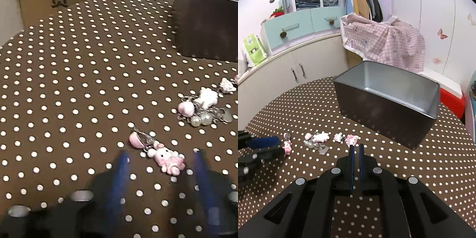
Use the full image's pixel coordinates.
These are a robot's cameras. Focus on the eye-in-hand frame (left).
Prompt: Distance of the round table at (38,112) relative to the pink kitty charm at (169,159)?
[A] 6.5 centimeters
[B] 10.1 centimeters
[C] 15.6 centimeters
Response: B

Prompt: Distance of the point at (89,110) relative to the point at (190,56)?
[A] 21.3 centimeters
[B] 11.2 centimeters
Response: B

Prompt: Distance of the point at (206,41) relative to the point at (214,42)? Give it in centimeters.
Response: 0.8 centimeters

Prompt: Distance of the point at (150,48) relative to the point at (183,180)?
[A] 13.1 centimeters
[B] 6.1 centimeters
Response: A

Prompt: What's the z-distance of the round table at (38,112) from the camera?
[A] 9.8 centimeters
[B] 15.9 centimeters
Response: B

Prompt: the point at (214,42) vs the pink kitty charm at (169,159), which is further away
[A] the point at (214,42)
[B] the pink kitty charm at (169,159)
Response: A

